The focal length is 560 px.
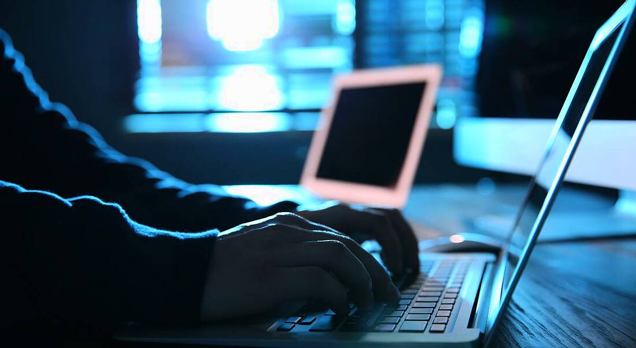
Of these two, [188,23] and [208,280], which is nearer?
[208,280]

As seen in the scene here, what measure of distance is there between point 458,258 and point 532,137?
1.39 feet

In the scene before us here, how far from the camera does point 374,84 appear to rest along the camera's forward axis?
150 cm

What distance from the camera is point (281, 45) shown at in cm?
317

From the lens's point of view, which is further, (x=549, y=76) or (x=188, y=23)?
(x=188, y=23)

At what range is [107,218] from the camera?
1.45 ft

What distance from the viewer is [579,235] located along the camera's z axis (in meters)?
1.00

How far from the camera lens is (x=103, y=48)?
306cm

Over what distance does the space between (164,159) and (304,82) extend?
35.1 inches

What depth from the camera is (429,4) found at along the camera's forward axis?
3.11 m

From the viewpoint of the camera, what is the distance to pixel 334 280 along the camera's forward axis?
44cm

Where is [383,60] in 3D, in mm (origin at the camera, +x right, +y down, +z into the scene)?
(358, -623, 3109)

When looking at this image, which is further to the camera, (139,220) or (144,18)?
(144,18)

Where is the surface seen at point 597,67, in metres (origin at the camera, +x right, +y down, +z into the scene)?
(0.29, -0.11, 0.58)

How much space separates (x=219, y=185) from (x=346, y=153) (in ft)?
4.49

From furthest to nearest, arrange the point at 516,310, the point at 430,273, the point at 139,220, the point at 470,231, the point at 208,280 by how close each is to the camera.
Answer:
the point at 470,231 → the point at 139,220 → the point at 430,273 → the point at 516,310 → the point at 208,280

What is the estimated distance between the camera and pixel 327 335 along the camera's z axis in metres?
0.40

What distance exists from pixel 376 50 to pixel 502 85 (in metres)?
1.78

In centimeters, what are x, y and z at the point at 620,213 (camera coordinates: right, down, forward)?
(65, 9, 122)

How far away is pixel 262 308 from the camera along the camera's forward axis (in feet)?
1.44

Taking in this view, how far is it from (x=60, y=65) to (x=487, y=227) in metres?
2.66

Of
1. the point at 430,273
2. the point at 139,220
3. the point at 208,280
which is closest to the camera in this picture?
the point at 208,280

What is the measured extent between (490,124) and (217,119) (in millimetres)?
2110
